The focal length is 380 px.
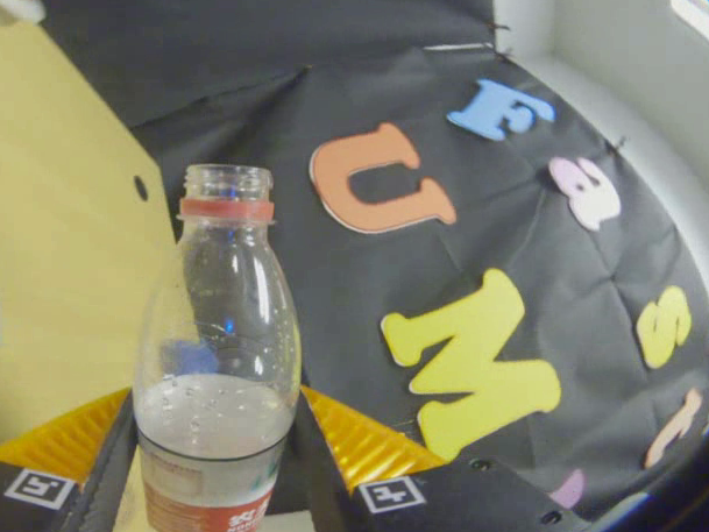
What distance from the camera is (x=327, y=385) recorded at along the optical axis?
2.237 feet

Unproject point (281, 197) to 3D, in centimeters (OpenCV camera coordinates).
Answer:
(-14.6, -16.1, 76.9)

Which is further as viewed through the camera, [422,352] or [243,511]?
[422,352]

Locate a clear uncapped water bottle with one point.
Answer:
(220, 327)

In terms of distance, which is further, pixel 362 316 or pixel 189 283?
pixel 362 316

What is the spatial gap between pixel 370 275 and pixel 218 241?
0.659m

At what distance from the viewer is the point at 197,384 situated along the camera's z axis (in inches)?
3.86

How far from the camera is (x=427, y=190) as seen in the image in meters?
0.814

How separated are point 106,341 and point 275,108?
27.90 inches

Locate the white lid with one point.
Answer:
(1,4)

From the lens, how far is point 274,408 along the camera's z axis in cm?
10.9

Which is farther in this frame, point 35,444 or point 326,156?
point 326,156

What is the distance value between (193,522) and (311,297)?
633 mm

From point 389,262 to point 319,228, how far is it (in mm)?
160

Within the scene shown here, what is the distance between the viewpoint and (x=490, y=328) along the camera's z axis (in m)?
0.746

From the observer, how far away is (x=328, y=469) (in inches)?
3.51

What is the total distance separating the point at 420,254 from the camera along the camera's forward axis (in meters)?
0.785

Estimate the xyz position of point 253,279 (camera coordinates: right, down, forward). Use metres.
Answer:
(-0.029, 0.005, 0.109)

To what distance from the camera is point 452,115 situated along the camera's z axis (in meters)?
0.872
